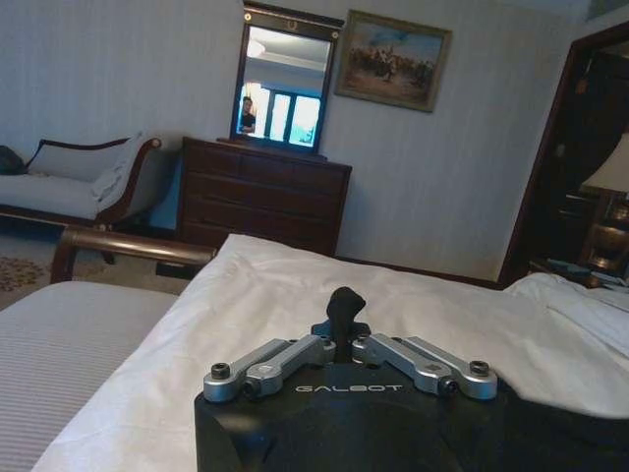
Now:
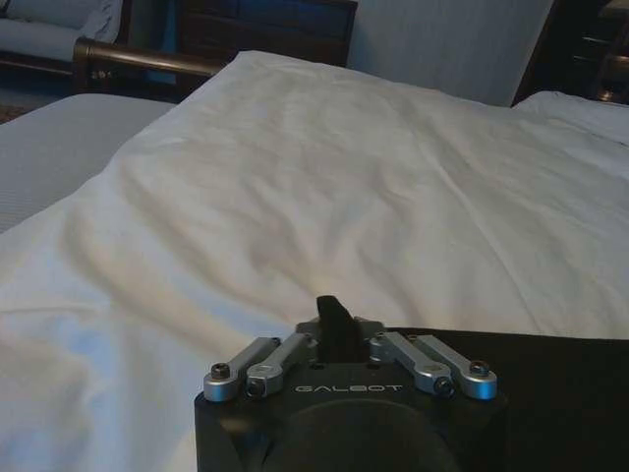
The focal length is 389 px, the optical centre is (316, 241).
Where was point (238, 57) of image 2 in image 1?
[225, 249]
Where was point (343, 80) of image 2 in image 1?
[331, 285]
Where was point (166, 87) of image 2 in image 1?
[167, 233]
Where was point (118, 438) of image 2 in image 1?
out of view
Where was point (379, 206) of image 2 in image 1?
out of view
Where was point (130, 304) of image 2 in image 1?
out of view
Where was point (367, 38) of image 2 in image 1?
[362, 192]
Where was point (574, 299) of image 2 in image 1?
out of view
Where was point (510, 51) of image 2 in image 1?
[500, 205]
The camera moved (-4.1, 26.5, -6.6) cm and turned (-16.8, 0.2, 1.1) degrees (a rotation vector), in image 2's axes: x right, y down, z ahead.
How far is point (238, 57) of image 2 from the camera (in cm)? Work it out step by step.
In image 1: (225, 249)
Lens distortion: small
With the camera's turn undone = (225, 249) rotated by (16.8, -0.2, -1.1) degrees = (219, 134)
Parallax in y = 134 − 57 = 77 px
Pixels from centre = 134 − 241 = -107 px
Depth = (focal length × move down − pixels from centre × move ahead) ÷ parallax = (389 × 26.5 − (-107) × (-6.6)) ÷ 77 = (10308.5 − 706.2) ÷ 77 = 9602.3 ÷ 77 = 124.7 cm
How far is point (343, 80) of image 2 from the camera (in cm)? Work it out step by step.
In image 1: (331, 285)
Lens distortion: small
With the camera's turn undone = (331, 285) rotated by (16.8, -0.2, -1.1) degrees = (330, 170)
Parallax in y = 170 − 80 = 90 px
Pixels from centre = 170 − 241 = -71 px
Depth = (focal length × move down − pixels from centre × move ahead) ÷ parallax = (389 × 26.5 − (-71) × (-6.6)) ÷ 90 = (10308.5 − 468.6) ÷ 90 = 9839.9 ÷ 90 = 109.3 cm
